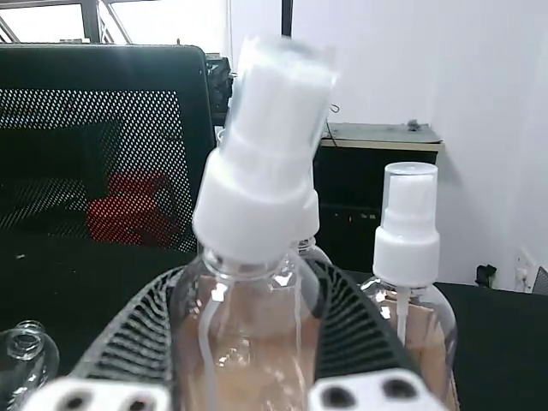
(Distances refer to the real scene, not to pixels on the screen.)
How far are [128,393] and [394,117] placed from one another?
1.736 metres

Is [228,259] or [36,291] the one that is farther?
[36,291]

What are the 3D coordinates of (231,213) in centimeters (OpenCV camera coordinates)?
(-0.9, 0.3, 9.3)

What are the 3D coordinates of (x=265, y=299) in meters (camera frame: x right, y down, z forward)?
(-0.001, 0.025, 0.101)

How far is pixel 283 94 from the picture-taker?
3.29 inches

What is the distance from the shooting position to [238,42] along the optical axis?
2050mm

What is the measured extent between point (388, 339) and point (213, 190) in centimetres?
5.4

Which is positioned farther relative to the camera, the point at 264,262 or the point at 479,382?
the point at 479,382

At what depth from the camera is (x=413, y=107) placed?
1.606 m

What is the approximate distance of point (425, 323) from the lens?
15.7cm

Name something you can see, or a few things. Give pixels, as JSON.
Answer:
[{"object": "capped bottle", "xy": [247, 338]}]

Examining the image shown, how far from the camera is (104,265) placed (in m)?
0.337

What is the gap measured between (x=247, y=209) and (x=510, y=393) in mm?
212

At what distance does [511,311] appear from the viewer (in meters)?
0.281

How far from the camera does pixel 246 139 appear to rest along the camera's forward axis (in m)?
0.089

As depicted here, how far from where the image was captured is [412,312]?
0.512 feet

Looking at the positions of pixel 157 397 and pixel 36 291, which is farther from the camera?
pixel 36 291

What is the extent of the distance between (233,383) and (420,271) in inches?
3.33
